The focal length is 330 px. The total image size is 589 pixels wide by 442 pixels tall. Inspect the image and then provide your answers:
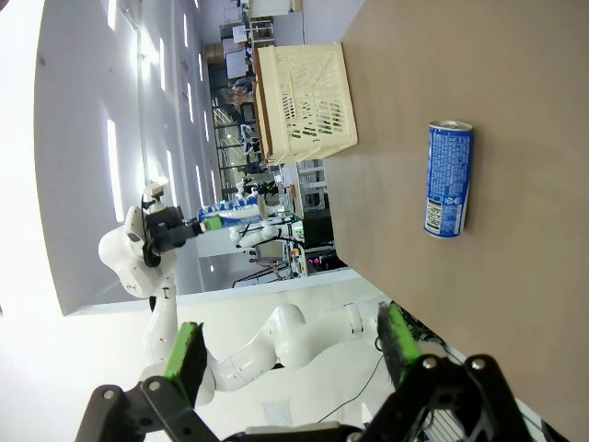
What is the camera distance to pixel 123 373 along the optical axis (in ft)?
6.187

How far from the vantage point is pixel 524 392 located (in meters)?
0.270

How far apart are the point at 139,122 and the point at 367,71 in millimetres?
3981

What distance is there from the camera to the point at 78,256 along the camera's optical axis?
85.61 inches

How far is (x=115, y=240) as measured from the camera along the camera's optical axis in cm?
67.6

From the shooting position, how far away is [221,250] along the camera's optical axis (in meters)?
5.294

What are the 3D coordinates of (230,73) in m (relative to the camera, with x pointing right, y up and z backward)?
(-1.178, 2.821, -5.543)

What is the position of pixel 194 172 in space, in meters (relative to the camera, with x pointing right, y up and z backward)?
(-1.780, 0.960, -5.638)

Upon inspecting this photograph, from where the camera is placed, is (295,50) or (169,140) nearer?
(295,50)

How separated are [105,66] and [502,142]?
367.6cm

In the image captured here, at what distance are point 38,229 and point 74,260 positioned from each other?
0.444m

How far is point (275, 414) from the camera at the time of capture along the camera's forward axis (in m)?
1.873

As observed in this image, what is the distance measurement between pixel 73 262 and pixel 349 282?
6.543 feet

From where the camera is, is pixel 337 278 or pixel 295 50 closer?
pixel 295 50

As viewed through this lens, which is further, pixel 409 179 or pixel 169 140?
pixel 169 140

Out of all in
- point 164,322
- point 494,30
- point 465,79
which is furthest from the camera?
point 164,322

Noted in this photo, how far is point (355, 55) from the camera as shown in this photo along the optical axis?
0.629 metres

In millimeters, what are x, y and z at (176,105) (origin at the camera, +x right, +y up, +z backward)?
(-1996, 2042, -5062)

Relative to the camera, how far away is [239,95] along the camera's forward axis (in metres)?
5.617

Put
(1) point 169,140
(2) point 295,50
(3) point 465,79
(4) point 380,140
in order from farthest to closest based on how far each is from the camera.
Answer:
(1) point 169,140 → (2) point 295,50 → (4) point 380,140 → (3) point 465,79

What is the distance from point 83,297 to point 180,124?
392.1cm

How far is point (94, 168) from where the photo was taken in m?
2.571

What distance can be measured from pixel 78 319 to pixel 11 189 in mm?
1030
